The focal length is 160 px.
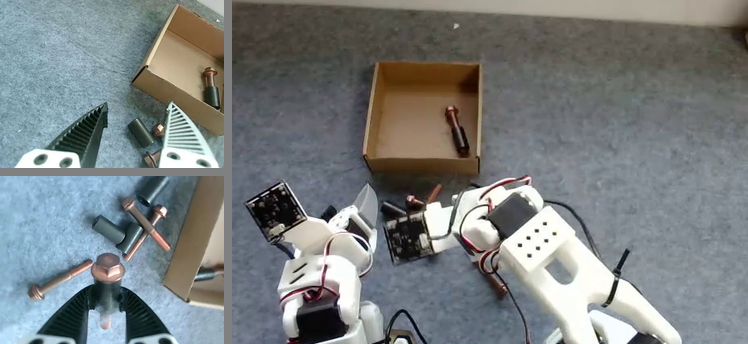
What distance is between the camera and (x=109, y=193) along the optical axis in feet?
0.56

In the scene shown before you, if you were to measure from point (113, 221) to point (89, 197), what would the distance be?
36mm

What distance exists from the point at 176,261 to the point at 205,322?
0.480ft

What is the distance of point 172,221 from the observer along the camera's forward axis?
200mm

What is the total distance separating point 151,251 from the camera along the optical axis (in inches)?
7.96

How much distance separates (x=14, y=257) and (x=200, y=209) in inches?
8.16

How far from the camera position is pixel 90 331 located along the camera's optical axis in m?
0.21

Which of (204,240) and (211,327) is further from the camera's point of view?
(211,327)

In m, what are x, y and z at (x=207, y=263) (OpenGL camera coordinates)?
(0.133, -0.004, -0.231)

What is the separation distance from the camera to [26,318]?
179 mm

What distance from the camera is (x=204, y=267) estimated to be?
23.2 centimetres

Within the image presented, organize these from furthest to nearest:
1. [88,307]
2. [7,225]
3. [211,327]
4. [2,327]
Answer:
1. [211,327]
2. [2,327]
3. [7,225]
4. [88,307]

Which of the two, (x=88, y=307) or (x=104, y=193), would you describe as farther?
(x=104, y=193)

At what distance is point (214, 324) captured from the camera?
0.28 metres

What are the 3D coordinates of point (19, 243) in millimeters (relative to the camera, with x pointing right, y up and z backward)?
(-96, 16, -157)

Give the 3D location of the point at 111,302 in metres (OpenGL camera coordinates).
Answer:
(-0.003, -0.030, -0.111)

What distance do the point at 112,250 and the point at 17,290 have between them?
0.363 ft

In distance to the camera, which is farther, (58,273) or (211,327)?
(211,327)

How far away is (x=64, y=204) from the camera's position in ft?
0.53

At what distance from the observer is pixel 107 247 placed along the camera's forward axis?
184mm

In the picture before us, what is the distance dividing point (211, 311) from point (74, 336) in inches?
10.53

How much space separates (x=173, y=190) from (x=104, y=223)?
0.10 metres

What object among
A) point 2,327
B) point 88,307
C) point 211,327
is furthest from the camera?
point 211,327
